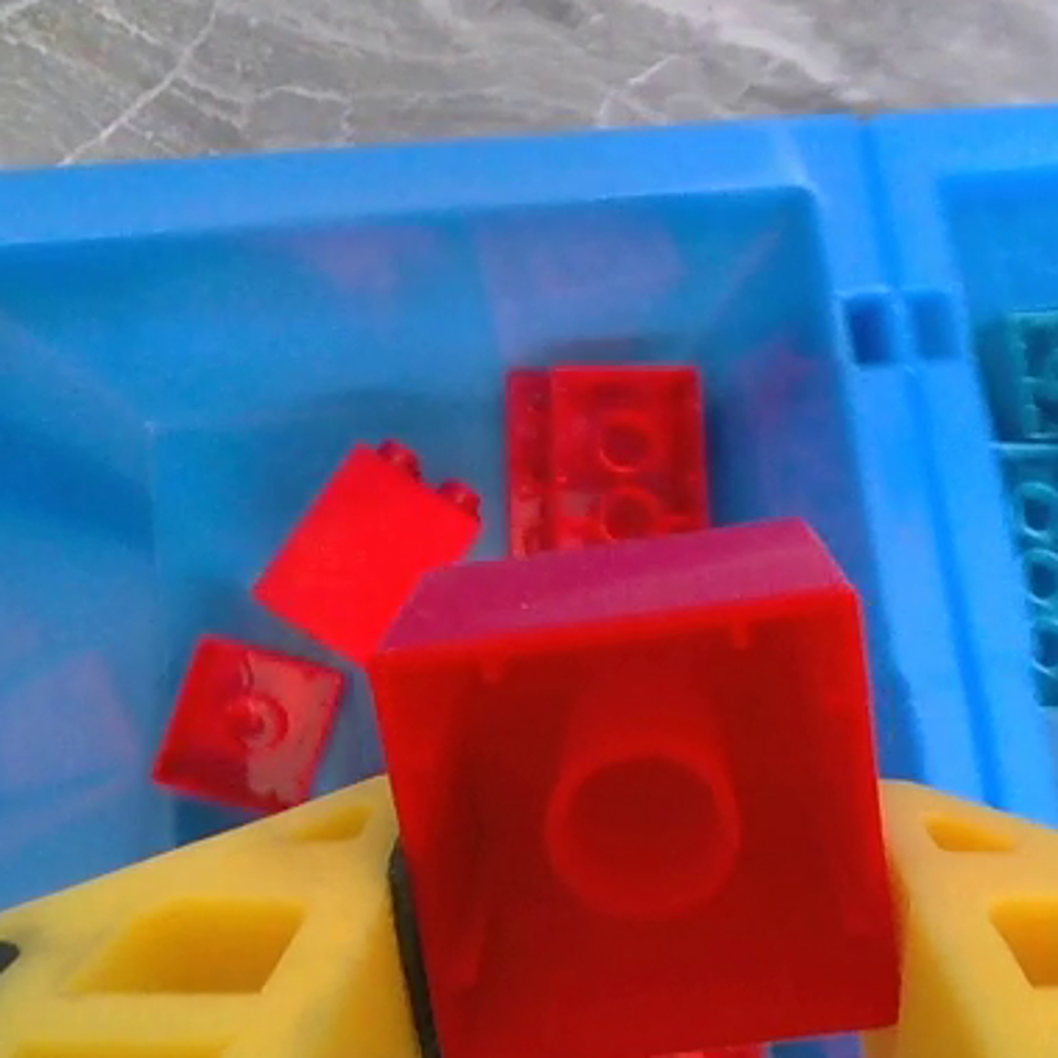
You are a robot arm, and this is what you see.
Verify: width of the glossy red brick at [247, 735] > 2.1 cm? (yes/no)
yes
What's the z-distance of the red lego at [626, 727] from the camera (centimeters)? Round it.
Maybe 7 cm.
